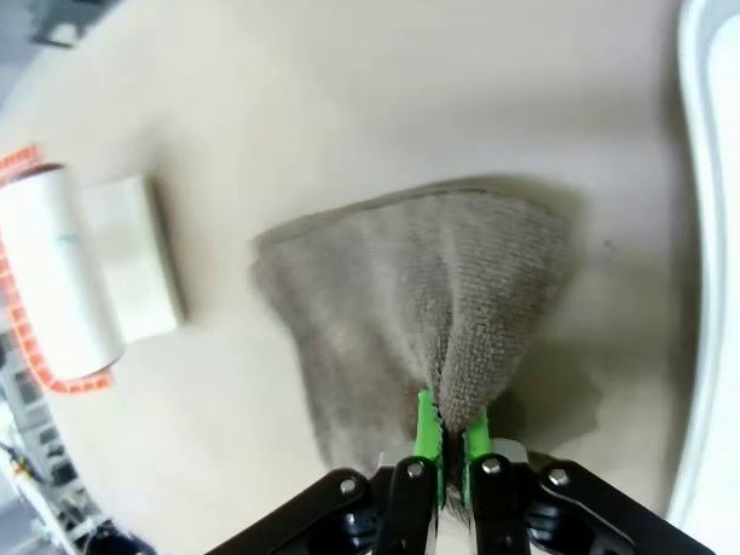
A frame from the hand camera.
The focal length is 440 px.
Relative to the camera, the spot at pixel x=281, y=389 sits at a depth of 25.2 centimetres.
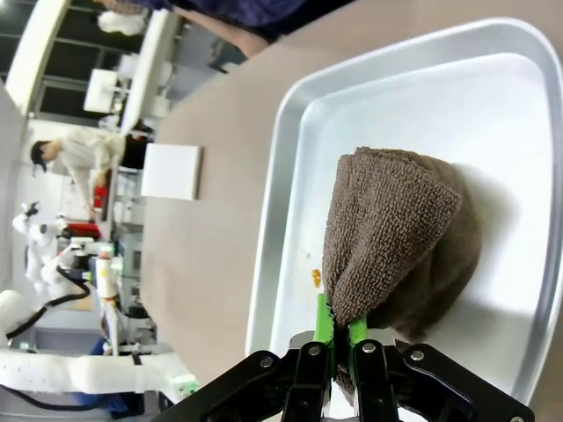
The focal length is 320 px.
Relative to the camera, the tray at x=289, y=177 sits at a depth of 35.6 centimetres.
